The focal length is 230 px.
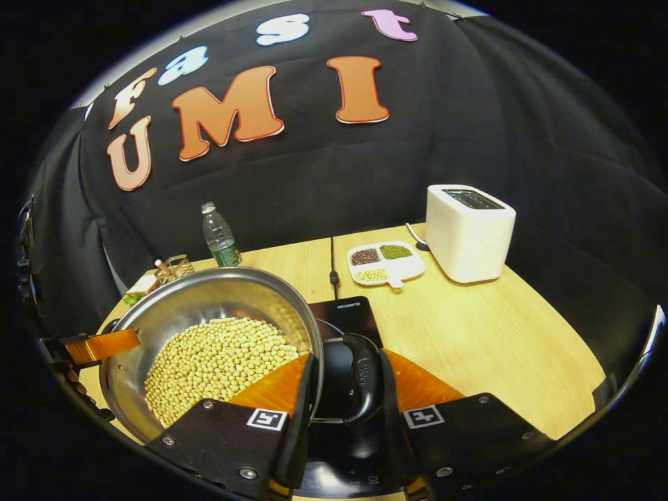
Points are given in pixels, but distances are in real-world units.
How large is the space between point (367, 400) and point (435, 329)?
0.870 feet

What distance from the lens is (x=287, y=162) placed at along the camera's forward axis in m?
0.616

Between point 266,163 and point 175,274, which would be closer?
point 175,274

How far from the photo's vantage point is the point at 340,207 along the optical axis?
0.701 metres

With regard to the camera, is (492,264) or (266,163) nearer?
(492,264)

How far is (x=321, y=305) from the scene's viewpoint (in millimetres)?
346

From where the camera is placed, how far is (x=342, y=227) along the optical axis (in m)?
0.738

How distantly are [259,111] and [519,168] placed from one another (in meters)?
0.918

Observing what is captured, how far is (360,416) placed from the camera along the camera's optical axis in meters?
0.079

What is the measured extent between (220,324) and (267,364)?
0.096 m

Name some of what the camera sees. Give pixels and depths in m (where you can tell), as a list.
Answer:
- pot (201, 298): 0.244 m
- black induction cooktop (347, 313): 0.316 m
- black cable (332, 261)
- white toaster (469, 233): 0.313 m

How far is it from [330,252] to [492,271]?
40.2 cm

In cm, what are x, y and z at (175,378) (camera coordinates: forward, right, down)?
(16.1, -18.3, 16.2)

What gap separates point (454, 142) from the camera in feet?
1.924

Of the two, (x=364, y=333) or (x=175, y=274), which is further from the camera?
(x=175, y=274)

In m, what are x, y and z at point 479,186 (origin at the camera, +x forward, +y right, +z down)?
(0.657, 0.524, -0.267)

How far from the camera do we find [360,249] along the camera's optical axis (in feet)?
1.823

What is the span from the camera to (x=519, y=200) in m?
0.605
